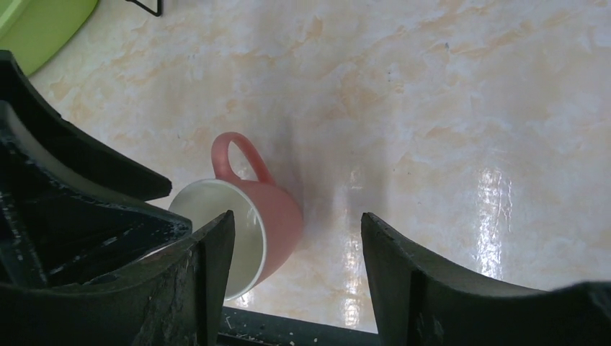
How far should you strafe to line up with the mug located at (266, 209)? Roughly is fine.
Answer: It's 1in left.
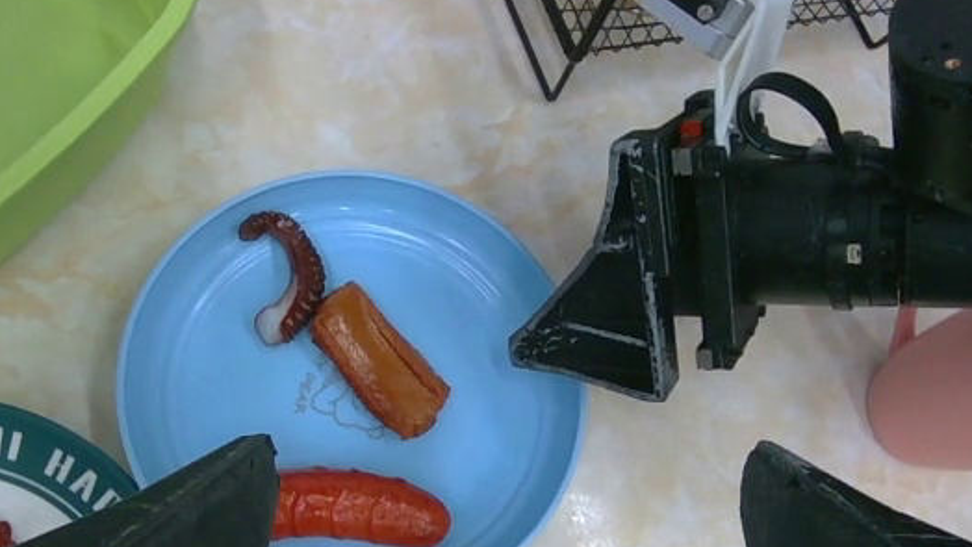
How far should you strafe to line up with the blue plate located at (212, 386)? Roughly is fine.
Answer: It's 5in left.
